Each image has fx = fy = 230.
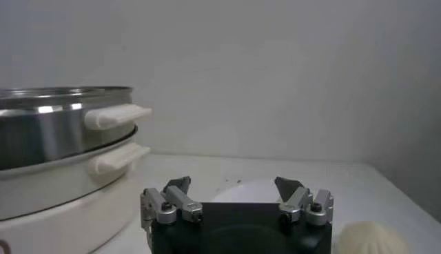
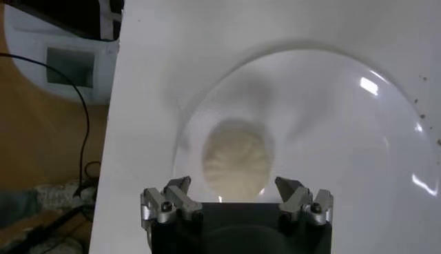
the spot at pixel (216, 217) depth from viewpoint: 5.9 inches
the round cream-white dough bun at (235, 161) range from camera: 9.5 inches
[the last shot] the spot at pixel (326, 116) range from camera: 11.2 inches
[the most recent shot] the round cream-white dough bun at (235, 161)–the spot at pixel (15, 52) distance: 38.2 inches
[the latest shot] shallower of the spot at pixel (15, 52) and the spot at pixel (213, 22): The spot at pixel (213, 22)
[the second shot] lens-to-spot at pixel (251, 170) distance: 9.6 inches
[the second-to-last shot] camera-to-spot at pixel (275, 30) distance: 21.7 inches
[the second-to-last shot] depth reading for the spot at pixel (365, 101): 21.1 inches
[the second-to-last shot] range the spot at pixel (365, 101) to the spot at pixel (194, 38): 18.1 inches
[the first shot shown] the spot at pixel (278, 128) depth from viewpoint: 23.8 inches
